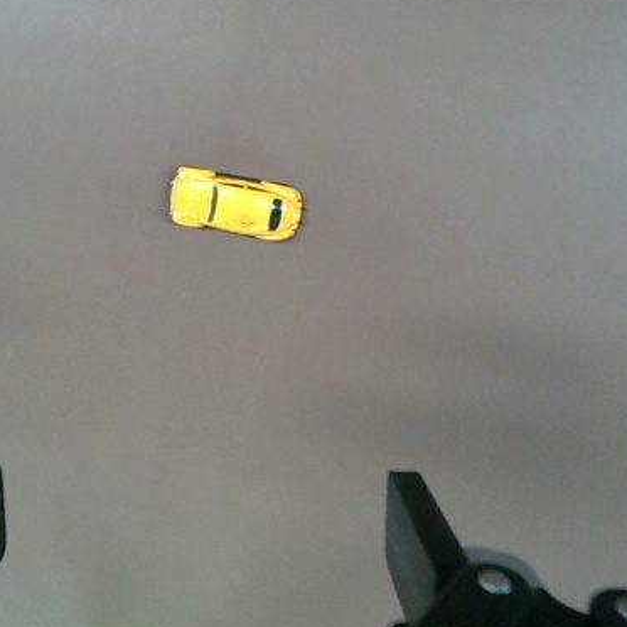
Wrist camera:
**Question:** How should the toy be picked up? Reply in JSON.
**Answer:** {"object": "toy car", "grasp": "grip across its two long sides", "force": "gentle", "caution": "it may roll, so close the jaws evenly"}

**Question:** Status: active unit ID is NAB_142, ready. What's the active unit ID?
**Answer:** It's NAB_142.

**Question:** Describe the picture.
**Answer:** A small yellow toy car sits on a plain grey surface, with parts of a black gripper at the lower edges.

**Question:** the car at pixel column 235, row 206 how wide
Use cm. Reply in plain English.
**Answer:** Somewhere near 4.3 cm.

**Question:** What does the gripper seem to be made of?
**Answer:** It seems to be made of black plastic with metal screws.

